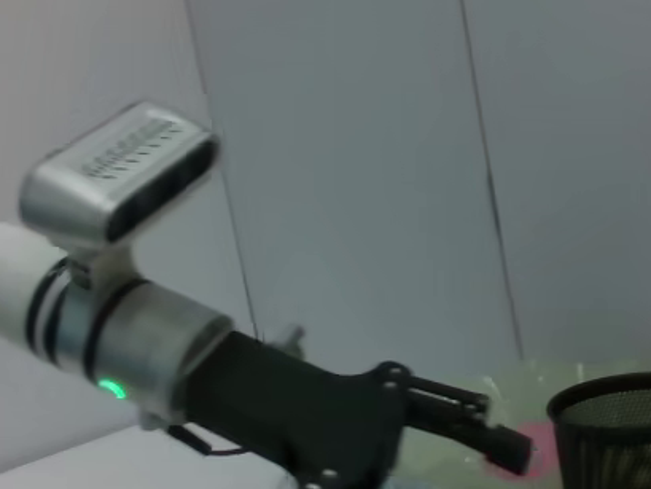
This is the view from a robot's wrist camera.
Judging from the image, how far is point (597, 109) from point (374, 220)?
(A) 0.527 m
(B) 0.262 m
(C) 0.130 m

B

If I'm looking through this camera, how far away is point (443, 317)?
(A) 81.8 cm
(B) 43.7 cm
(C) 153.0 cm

A

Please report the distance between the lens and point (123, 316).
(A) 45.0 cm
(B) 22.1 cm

A

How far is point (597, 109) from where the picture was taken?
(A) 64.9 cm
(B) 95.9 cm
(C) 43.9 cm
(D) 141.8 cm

A

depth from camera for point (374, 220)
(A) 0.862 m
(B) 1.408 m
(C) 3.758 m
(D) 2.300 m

A

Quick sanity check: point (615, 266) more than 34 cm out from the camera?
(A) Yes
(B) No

A

